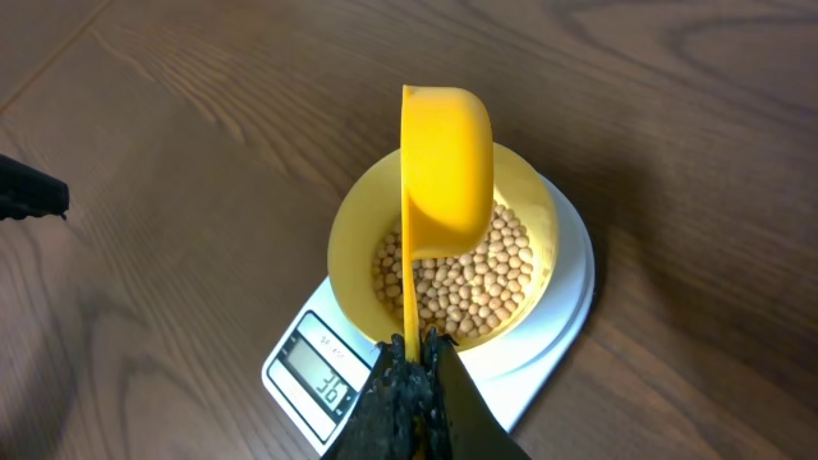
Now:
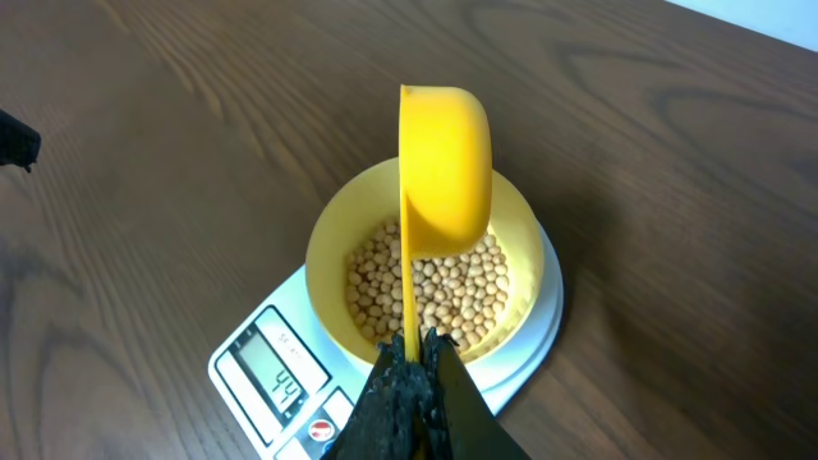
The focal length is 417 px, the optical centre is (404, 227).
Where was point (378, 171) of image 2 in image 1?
[388, 167]
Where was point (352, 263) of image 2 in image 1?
[375, 259]
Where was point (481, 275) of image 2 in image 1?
[502, 250]
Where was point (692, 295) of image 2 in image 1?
[737, 238]
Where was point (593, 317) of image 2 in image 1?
[631, 277]
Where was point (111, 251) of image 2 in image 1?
[165, 282]
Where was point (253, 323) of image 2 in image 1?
[296, 330]
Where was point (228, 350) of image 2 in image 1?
[277, 358]
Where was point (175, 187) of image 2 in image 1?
[211, 214]
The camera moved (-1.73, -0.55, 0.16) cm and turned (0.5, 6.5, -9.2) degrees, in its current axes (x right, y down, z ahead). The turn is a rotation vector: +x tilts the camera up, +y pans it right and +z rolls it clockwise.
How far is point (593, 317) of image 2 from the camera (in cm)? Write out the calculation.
Match in image 1: (631, 277)
Lens distortion: small
Without the rotation = (631, 277) rotated by (-0.5, -6.5, 9.2) degrees = (563, 308)
Disparity in x = 563 - 593 = -30 px
Pixels from centre = 563 - 404 = 159 px
Depth = (focal length * move right - pixels from centre * move ahead) / disparity = (417 * (-1.73) - 159 * 0.16) / (-30) = (-721.41 - 25.44) / (-30) = -746.85 / (-30) = 24.9 cm
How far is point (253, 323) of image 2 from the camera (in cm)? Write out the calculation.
Match in image 1: (296, 330)
Lens distortion: small
Without the rotation = (296, 330) rotated by (-0.5, -6.5, 9.2) degrees = (227, 315)
Disparity in x = 227 - 253 = -26 px
Pixels from centre = 227 - 404 = -177 px
Depth = (focal length * move right - pixels from centre * move ahead) / disparity = (417 * (-1.73) - (-177) * 0.16) / (-26) = (-721.41 - (-28.32)) / (-26) = -693.09 / (-26) = 26.7 cm
